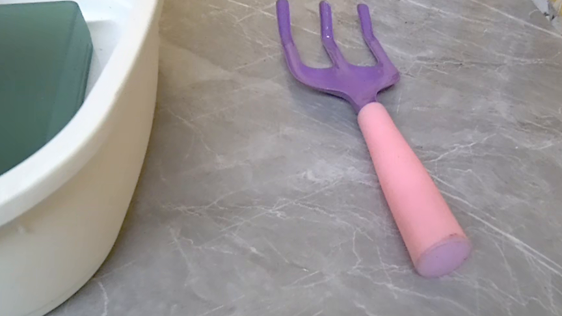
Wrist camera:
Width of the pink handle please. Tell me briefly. 0.023 m, roughly.
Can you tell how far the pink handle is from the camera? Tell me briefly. Maybe 0.191 m.
